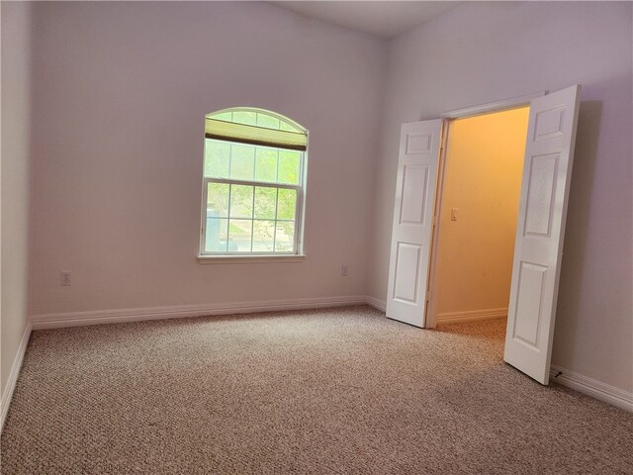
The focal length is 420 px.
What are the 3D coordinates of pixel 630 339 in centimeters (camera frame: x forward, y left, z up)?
(268, -198, -65)

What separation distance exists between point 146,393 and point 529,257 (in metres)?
2.74

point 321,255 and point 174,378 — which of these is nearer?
point 174,378

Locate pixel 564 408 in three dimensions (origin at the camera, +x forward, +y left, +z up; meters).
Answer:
(2.61, -1.52, -1.05)

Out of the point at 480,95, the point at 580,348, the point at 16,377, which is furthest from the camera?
the point at 480,95

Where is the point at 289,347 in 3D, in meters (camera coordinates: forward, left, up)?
(3.36, 0.22, -0.87)

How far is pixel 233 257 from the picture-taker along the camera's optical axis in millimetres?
4199

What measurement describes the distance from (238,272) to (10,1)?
2749mm

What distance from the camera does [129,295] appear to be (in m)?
3.81

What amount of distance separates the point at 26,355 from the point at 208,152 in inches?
87.0

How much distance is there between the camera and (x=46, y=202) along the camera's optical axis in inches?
134

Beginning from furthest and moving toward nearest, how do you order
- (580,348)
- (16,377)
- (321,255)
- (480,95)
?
(321,255) > (480,95) > (580,348) > (16,377)

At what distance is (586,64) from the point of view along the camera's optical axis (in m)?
2.95

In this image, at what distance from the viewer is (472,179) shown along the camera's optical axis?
4.34 metres

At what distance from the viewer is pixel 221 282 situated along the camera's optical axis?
420cm

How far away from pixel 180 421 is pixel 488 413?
1722mm

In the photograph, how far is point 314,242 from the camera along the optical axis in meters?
4.64

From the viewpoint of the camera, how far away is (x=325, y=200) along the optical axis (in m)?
4.65

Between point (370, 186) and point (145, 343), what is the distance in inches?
114

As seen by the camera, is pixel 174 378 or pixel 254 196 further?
pixel 254 196

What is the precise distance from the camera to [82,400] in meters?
2.33

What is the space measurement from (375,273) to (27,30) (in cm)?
379

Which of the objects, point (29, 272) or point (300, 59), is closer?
point (29, 272)
